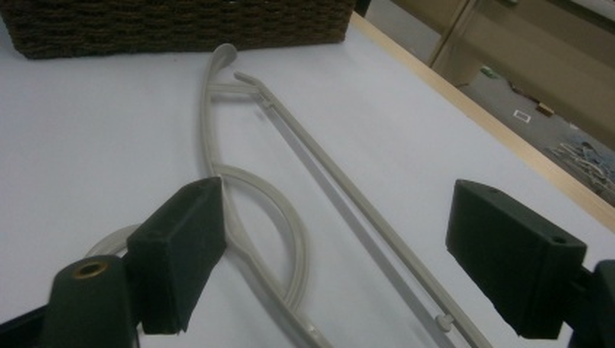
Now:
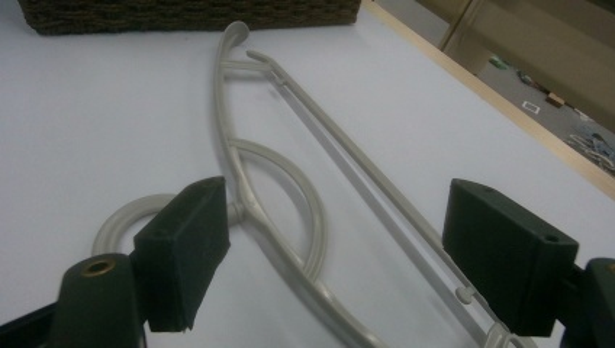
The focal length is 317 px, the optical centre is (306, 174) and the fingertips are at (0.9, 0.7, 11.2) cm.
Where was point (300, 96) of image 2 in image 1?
[287, 119]
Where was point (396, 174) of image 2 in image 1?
[380, 197]
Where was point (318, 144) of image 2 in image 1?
[303, 167]
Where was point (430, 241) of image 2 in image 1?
[411, 268]
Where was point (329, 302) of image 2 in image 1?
[311, 334]
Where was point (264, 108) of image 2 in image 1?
[251, 130]
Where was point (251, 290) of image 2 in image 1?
[232, 322]
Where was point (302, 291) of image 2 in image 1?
[283, 321]
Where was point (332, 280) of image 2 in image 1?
[314, 310]
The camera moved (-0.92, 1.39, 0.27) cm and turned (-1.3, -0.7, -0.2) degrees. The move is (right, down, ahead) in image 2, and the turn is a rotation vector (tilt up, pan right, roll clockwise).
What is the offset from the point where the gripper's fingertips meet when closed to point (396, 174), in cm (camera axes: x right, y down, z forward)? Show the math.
In image 1: (380, 197)
Lens distortion: small
Without the rotation = (380, 197) rotated by (1.3, 0.7, 0.2) degrees = (384, 190)
Disparity in y = 190 - 174 = 16 px
Pixels from centre = 190 - 174 = 16 px
Depth = (focal length * move down - pixels from centre * move ahead) / disparity = (317 * 1.39 - 16 * 0.27) / 16 = (440.63 - 4.32) / 16 = 436.31 / 16 = 27.3 cm
Right of the camera = (x - centre x) * depth / focal length = (396 - 306) * 27.3 / 317 = 7.8 cm
Down from the camera = (y - centre y) * depth / focal length = (174 - 174) * 27.3 / 317 = 0.0 cm
Offset = (right, down, depth) - fingertips = (7.8, 0.0, 27.3) - (0.9, 0.7, 11.2) = (6.9, -0.7, 16.1) cm
Between the fingers? no
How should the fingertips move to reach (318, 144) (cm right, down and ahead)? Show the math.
In image 1: (303, 167)
Lens distortion: small
Without the rotation = (303, 167) rotated by (1.3, 0.7, 0.2) degrees = (307, 160)
Disparity in y = 160 - 144 = 16 px
Pixels from centre = 160 - 174 = -14 px
Depth = (focal length * move down - pixels from centre * move ahead) / disparity = (317 * 1.39 - (-14) * 0.27) / 16 = (440.63 - (-3.78)) / 16 = 444.41 / 16 = 27.8 cm
Right of the camera = (x - centre x) * depth / focal length = (318 - 306) * 27.8 / 317 = 1.1 cm
Down from the camera = (y - centre y) * depth / focal length = (144 - 174) * 27.8 / 317 = -2.6 cm
Offset = (right, down, depth) - fingertips = (1.1, -2.6, 27.8) - (0.9, 0.7, 11.2) = (0.2, -3.3, 16.6) cm
Between the fingers? no
